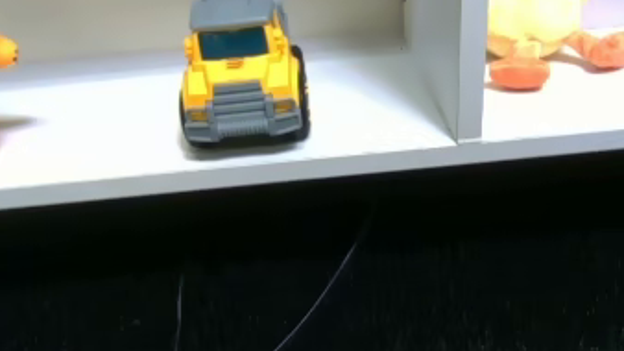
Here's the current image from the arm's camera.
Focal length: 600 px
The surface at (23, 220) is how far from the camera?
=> Estimated at 0.447 meters.
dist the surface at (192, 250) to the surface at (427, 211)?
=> Around 0.161 meters.
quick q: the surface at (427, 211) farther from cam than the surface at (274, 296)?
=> Yes
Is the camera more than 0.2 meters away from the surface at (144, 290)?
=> Yes
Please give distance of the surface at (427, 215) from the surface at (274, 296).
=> My estimate is 0.125 meters.
